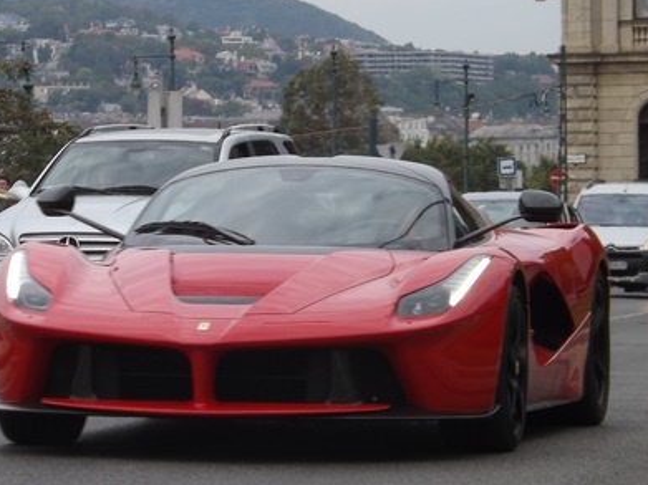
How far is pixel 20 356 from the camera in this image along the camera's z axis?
9.61m

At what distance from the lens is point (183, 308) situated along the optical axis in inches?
370

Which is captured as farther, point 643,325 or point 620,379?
point 643,325

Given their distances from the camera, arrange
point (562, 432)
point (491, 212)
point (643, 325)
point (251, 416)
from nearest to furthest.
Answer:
point (251, 416)
point (562, 432)
point (643, 325)
point (491, 212)

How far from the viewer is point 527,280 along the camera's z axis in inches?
412

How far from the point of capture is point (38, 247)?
1027 centimetres

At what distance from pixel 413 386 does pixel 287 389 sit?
0.48 meters

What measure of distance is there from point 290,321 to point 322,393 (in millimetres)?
305

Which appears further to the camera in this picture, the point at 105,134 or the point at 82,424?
the point at 105,134

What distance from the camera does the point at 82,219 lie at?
36.5 ft

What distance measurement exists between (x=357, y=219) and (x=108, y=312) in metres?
1.52

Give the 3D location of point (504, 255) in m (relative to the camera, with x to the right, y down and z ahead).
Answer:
(0.74, 0.05, 10.09)

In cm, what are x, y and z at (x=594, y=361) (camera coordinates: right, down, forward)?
(130, 58, 1189)

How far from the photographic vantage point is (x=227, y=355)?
9.29 meters

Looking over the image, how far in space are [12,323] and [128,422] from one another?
1.72m

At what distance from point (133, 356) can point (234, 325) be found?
45 centimetres

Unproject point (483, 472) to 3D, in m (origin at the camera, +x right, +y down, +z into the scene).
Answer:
(0.60, 0.87, 9.28)

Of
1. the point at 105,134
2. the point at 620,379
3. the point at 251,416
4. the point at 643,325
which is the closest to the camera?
the point at 251,416

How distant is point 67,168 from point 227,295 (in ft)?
42.3

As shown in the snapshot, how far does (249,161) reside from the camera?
11.2 metres

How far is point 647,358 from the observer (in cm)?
1915

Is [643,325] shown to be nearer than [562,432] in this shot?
No

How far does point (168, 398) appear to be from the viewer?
939 cm
